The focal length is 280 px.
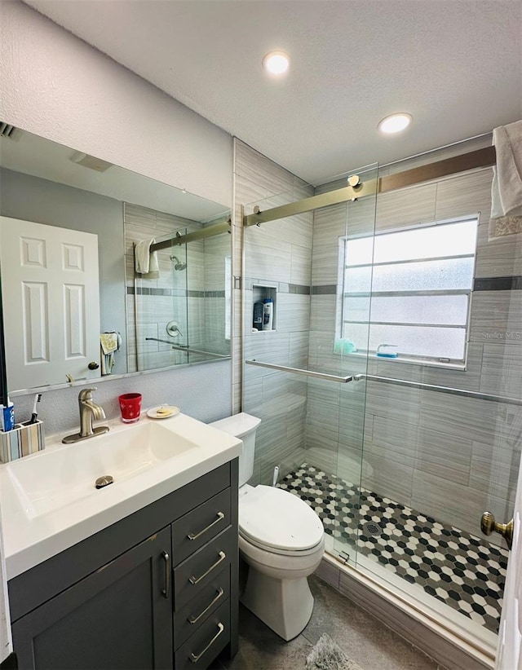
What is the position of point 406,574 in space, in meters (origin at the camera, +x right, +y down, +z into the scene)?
(0.78, 1.28, 1.52)

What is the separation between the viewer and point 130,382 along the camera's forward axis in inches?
52.6

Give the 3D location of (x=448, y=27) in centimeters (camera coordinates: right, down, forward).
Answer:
(67, -110, 102)

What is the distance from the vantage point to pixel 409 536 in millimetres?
1797

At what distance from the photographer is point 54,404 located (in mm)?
1109

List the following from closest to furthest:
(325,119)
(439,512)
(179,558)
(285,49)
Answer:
(179,558) → (285,49) → (325,119) → (439,512)

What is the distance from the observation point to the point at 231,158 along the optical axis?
1700mm

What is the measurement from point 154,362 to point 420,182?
4.94 ft

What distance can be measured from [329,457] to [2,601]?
196 cm

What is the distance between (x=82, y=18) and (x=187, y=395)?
1582 mm

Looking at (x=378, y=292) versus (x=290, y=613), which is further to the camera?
(x=378, y=292)

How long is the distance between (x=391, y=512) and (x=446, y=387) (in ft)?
3.13

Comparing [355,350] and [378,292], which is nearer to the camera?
[355,350]

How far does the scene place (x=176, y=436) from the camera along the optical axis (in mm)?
1194

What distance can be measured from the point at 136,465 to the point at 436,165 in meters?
1.82

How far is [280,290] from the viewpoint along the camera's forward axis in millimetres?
2150

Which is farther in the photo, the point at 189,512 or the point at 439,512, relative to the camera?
the point at 439,512

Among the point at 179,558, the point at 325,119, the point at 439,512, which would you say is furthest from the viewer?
the point at 439,512

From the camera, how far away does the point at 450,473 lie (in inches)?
74.2

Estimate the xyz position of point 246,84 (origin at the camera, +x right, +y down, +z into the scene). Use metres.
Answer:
(-0.06, -1.13, 1.29)

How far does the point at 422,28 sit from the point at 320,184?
4.16 ft

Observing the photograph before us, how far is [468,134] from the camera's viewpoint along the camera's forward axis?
163 centimetres

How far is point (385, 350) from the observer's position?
216 cm
